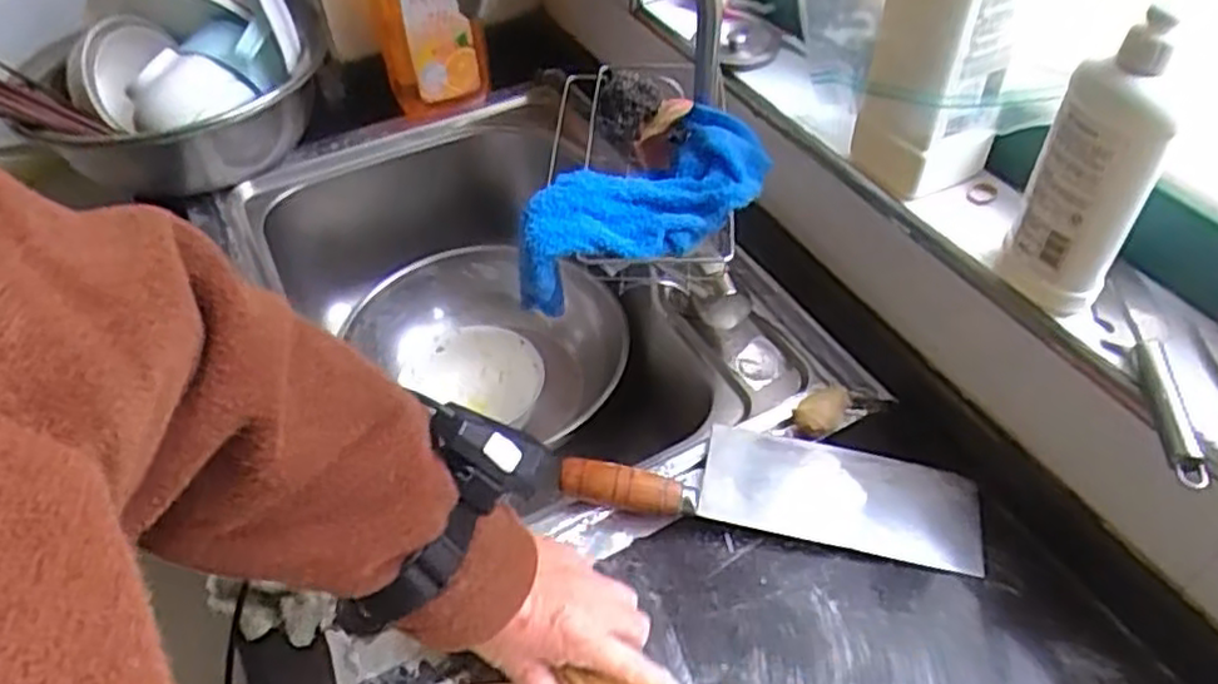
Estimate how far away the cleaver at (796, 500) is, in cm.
63.0
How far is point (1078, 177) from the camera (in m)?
0.478
